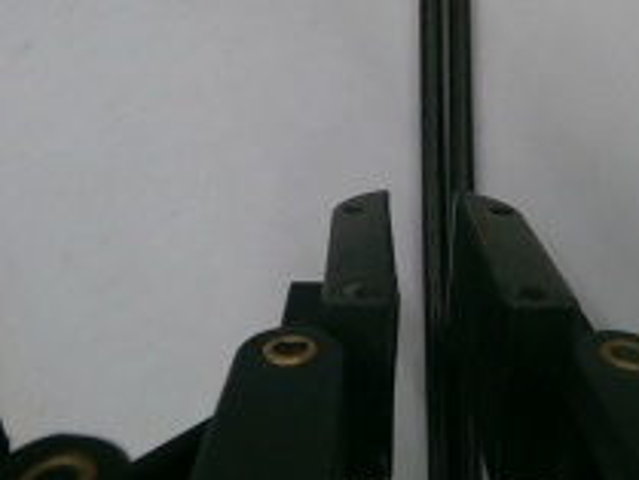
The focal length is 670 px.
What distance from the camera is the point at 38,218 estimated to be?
0.147 m

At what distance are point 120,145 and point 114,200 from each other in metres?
0.013

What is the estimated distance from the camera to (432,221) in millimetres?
129

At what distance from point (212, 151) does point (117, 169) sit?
0.022m

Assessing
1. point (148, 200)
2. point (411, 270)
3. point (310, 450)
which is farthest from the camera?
point (148, 200)

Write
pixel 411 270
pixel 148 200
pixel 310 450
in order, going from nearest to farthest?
pixel 310 450, pixel 411 270, pixel 148 200

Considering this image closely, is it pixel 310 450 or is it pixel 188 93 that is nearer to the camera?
pixel 310 450

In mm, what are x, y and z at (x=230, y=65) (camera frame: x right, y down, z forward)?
(-20, -40, 153)

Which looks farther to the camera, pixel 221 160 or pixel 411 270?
pixel 221 160

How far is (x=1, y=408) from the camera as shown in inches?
5.29

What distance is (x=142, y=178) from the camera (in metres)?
0.147

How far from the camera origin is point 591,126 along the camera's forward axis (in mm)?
135

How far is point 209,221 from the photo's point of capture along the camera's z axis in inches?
5.55

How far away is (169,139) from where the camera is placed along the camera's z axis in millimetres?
149

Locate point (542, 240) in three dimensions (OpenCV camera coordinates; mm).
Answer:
(44, 0, 129)

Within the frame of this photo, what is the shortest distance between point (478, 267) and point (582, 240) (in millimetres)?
57

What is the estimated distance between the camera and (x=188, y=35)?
0.518 ft

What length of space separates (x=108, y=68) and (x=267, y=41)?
39mm

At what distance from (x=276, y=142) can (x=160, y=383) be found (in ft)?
0.180

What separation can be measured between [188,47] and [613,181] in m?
0.100

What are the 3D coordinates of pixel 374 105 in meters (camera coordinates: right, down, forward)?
(0.012, -0.030, 0.144)

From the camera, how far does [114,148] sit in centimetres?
15.0

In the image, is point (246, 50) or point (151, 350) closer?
point (151, 350)
